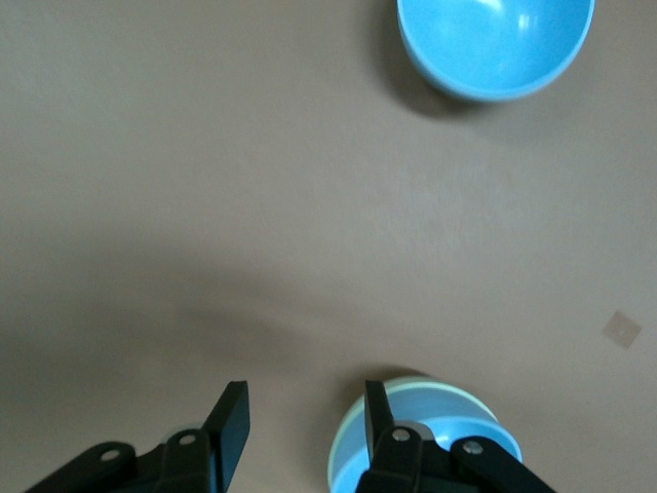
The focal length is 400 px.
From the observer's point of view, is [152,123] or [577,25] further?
[152,123]

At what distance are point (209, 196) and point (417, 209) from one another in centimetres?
16.7

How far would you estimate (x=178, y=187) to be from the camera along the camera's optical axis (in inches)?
12.41

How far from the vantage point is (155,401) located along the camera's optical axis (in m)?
0.330

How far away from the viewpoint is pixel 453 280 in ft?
1.085

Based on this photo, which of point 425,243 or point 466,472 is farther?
point 425,243

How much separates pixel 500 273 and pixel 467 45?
0.182 metres

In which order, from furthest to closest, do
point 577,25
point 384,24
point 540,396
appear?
1. point 540,396
2. point 384,24
3. point 577,25

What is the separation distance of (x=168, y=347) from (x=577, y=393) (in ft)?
1.155

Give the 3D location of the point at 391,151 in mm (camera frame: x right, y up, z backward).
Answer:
(48, 80, -319)

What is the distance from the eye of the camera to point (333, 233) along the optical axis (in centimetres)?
32.3

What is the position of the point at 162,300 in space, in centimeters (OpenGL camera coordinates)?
(-13.8, -4.0, -32.3)

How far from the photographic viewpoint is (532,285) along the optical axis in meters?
0.334

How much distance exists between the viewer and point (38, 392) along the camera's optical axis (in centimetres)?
32.6

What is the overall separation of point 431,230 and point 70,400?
1.084 feet

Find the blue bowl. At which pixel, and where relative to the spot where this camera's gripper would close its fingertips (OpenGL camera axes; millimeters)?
(451, 425), offset (85, -47, -83)

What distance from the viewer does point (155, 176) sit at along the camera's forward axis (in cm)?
31.4

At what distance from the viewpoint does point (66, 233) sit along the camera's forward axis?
0.315 metres
